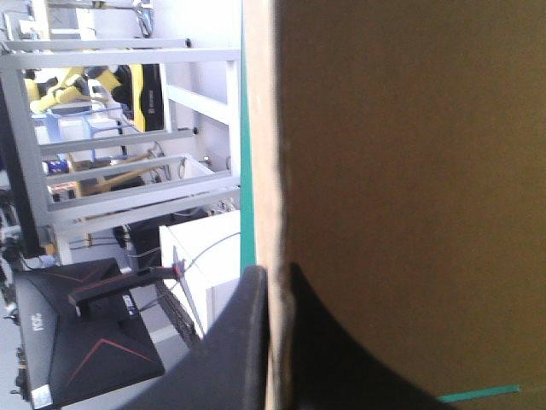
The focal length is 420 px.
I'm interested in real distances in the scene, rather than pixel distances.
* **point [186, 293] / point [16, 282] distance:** 0.63 m
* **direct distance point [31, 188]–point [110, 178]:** 1.40 m
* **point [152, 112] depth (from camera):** 2.96 m
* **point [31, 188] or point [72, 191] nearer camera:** point [31, 188]
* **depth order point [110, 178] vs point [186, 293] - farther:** point [110, 178]
